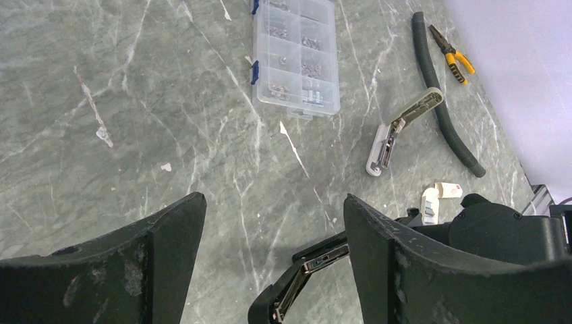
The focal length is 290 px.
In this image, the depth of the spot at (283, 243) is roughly 42 cm.
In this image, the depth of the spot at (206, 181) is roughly 38 cm.
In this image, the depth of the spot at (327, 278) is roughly 43 cm.
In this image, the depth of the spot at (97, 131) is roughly 34 cm.
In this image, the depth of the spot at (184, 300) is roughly 12 cm.
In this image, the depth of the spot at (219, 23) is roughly 44 cm.
